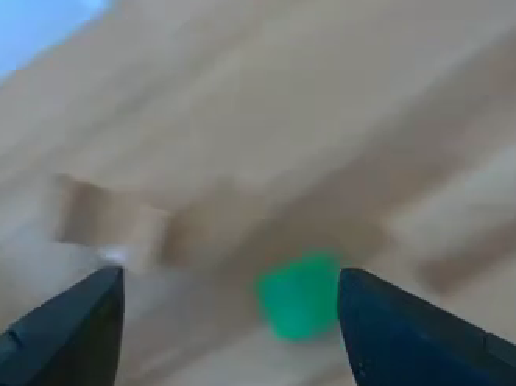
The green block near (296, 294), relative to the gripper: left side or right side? right
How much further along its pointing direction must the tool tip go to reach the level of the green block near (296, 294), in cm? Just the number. 10
